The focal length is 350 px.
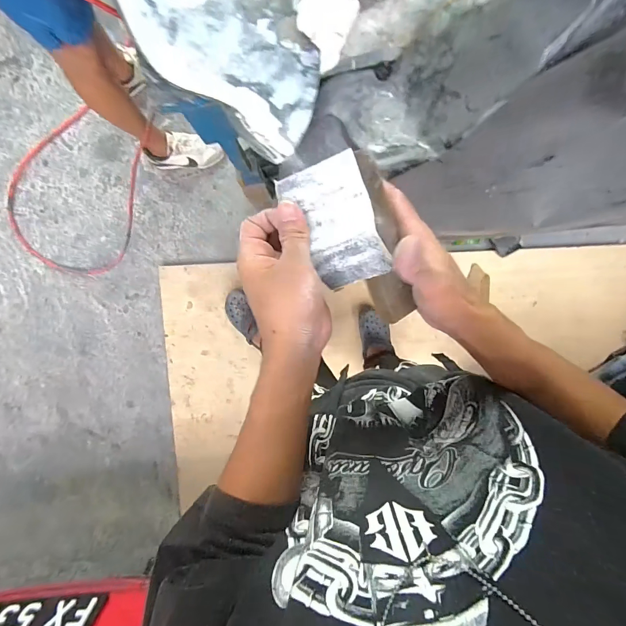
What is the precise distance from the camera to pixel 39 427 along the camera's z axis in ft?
4.548

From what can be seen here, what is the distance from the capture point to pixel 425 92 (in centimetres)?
58.8

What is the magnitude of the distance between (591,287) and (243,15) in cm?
142.0

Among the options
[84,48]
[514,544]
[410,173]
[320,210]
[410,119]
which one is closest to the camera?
[514,544]

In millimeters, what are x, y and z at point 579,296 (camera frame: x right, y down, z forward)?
(1024, -60, 1310)

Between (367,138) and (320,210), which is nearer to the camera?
(320,210)

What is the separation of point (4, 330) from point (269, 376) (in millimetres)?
1558

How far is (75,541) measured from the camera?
1.414 metres

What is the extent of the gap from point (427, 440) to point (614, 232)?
1.386m

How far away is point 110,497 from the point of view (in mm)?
1421

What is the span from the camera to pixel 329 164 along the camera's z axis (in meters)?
0.288

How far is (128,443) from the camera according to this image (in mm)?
1408

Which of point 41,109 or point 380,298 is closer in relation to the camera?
point 380,298

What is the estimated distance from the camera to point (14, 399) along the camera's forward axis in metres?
1.384

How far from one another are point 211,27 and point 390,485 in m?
0.747

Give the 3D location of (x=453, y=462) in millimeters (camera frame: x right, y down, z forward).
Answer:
(131, 140, 316)

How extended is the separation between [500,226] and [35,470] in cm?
186.4

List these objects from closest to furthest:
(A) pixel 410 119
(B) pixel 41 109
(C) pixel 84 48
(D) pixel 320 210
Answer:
(D) pixel 320 210 < (A) pixel 410 119 < (C) pixel 84 48 < (B) pixel 41 109

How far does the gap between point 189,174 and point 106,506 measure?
1.349 m

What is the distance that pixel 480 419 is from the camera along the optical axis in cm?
34.5

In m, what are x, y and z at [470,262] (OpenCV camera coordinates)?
(0.593, -0.185, 1.298)

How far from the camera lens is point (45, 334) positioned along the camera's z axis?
4.487 ft

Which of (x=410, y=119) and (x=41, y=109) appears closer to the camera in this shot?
(x=410, y=119)
